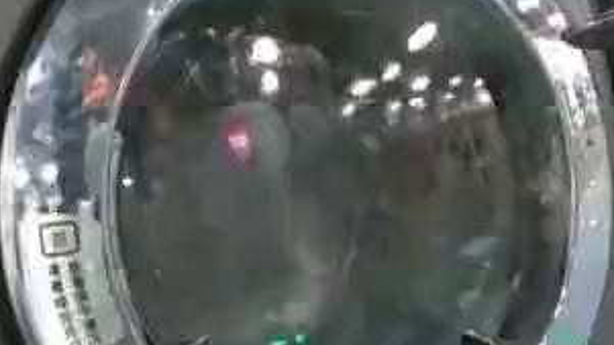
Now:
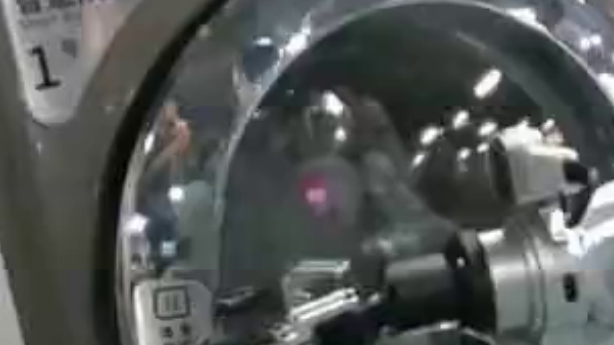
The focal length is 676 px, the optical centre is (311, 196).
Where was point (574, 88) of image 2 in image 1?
[493, 32]
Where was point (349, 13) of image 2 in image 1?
out of view
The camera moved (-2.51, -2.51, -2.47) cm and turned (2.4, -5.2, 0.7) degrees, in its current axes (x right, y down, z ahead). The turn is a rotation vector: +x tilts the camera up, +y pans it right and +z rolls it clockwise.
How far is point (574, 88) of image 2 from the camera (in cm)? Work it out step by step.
Same point in image 1: (493, 32)
Lens distortion: small
Without the rotation = (493, 32) rotated by (-2.4, 5.2, -0.7) degrees = (557, 55)
Shift in y = 55 - 88 = -33 px
Pixels from centre = 55 - 196 = -141 px
Depth = (focal length * move down - pixels from centre * move ahead) / shift = (676 * (-2.51) - (-141) * (-2.47)) / (-33) = (-1696.76 - 348.27) / (-33) = -2045.03 / (-33) = 62.0 cm
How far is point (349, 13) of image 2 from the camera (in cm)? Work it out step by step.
Same point in image 1: out of view, so can't triangulate
Estimated depth: about 54.8 cm
